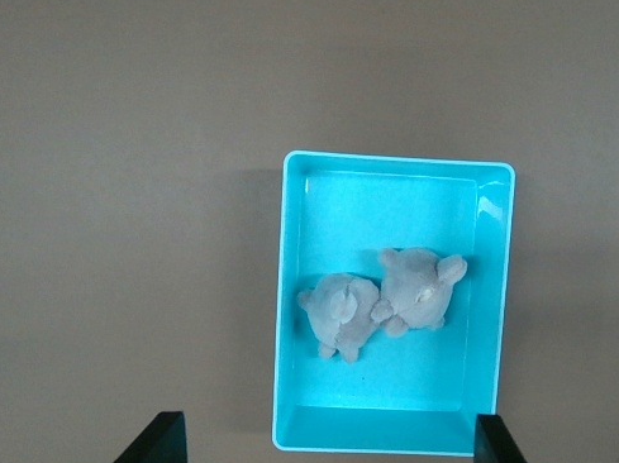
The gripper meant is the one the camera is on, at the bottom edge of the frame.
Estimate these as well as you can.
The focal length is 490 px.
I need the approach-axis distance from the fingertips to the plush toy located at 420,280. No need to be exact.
39 cm
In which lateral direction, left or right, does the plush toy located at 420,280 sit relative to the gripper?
right
